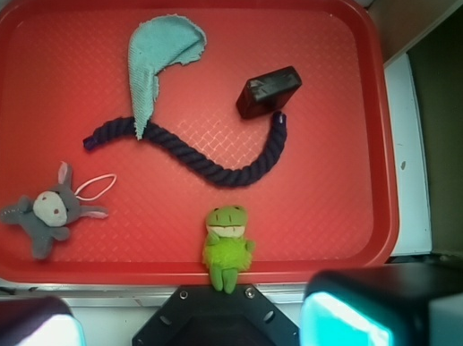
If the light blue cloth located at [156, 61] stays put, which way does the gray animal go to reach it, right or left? right
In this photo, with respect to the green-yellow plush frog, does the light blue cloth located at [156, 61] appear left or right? left
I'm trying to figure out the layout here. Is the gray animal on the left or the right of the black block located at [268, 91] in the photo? left
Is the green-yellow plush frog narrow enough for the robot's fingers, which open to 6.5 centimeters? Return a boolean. true
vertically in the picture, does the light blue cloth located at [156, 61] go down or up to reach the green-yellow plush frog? down
